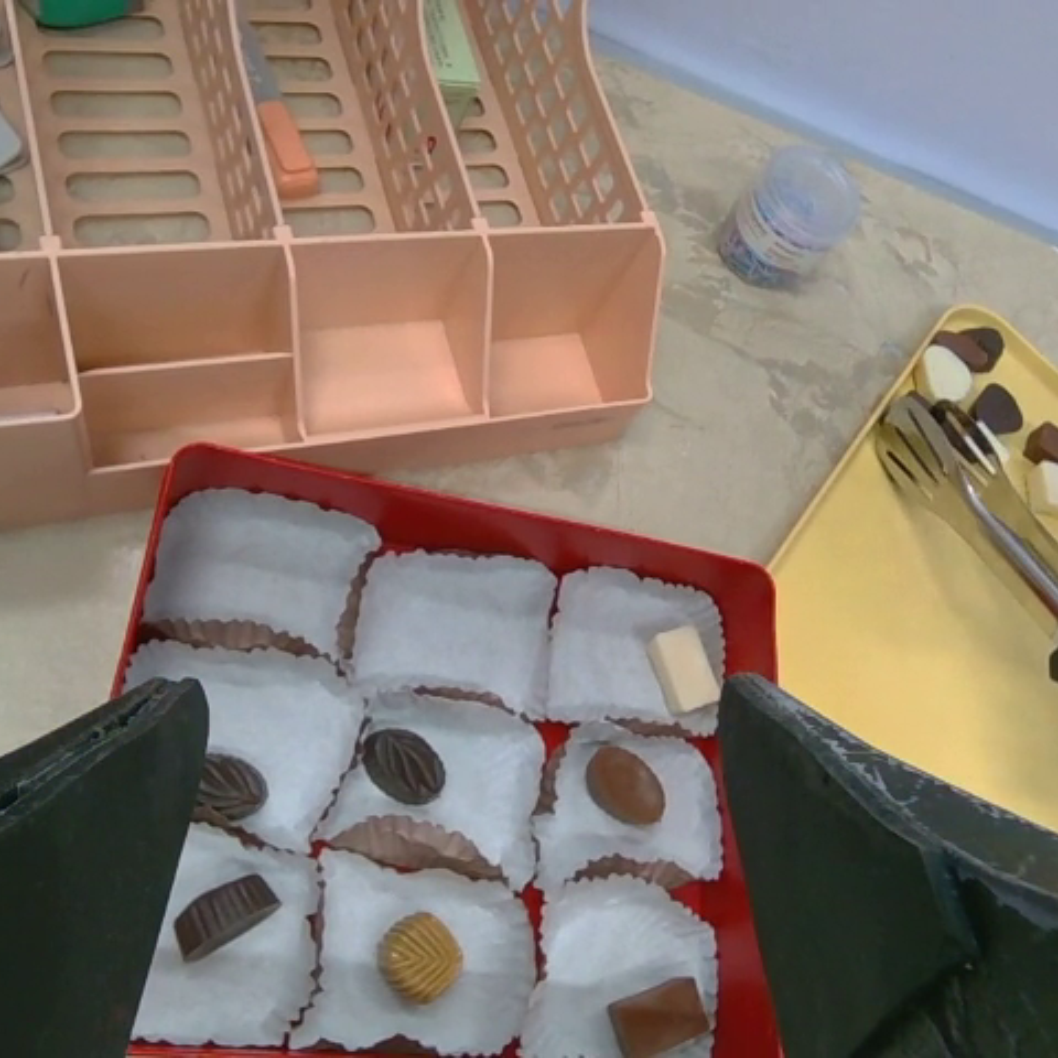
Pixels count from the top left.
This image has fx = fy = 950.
**What's the small round container's width?
Options: 2 in | 4 in**
2 in

**Let me know the length of the small round container.
Options: 2 in | 6 in | 11 in | 3 in**
3 in

**How far does the yellow tray at <911, 644> sit from the chocolate at <230, 909>?
Options: 22 in | 14 in | 35 in | 9 in**
14 in

